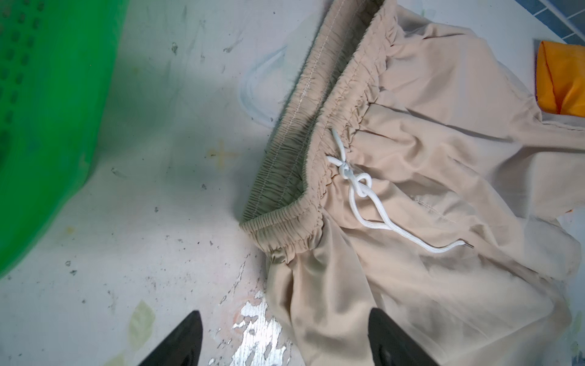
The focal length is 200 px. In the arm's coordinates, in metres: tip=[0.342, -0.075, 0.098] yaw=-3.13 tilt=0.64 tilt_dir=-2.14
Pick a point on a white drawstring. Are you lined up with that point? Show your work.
White drawstring: pixel (360, 188)
Spot straight below the gripper: (243, 266)
Gap right in the image ≈ 0.088 m
Gap up in the image ≈ 0.061 m
Image right, in the arm's axes = (cos(yaw), sin(yaw)) = (cos(-3.13), sin(-3.13)) = (-1.000, -0.012)
Image up, in the arm's axes = (-sin(yaw), cos(yaw)) = (0.012, -1.000)
Move = gap right × image right + gap up × image up = 0.088 × (-1.000, -0.012) + 0.061 × (0.012, -1.000) = (-0.087, -0.062) m
Target = tip + move = (0.342, -0.075) + (-0.087, -0.062) = (0.255, -0.137) m
Length of the move = √((-0.087)² + (-0.062)²) = 0.107 m
Lined up (within 0.02 m)? 0.107 ≥ 0.02, so no
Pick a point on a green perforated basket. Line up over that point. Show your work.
Green perforated basket: pixel (51, 37)
Spot straight below the gripper: (243, 266)
Gap right in the image ≈ -0.124 m
Gap up in the image ≈ 0.148 m
Image right, in the arm's axes = (cos(yaw), sin(yaw)) = (cos(-3.13), sin(-3.13)) = (-1.000, -0.012)
Image up, in the arm's axes = (-sin(yaw), cos(yaw)) = (0.012, -1.000)
Move = gap right × image right + gap up × image up = -0.124 × (-1.000, -0.012) + 0.148 × (0.012, -1.000) = (0.126, -0.147) m
Target = tip + move = (0.342, -0.075) + (0.126, -0.147) = (0.468, -0.222) m
Length of the move = √(0.126² + (-0.147)²) = 0.194 m
Lined up already (within 0.02 m)? 0.194 ≥ 0.02, so no
